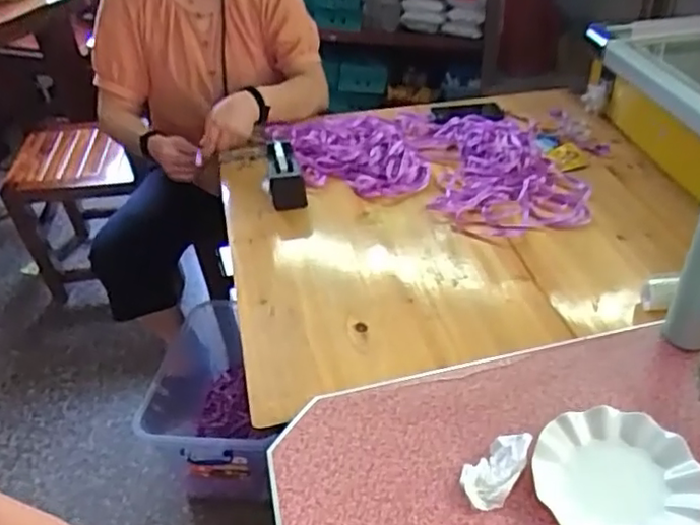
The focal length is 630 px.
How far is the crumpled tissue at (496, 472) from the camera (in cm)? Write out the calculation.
Edge pixels: (526, 432), (480, 510)
True size ~ 10.3 cm
Size in the image = sqrt((526 - 480)**2 + (510 - 432)**2) = 91 px
Distance = focal length * true size / size in the image = 630 * 10.3 / 91 = 71.3 cm
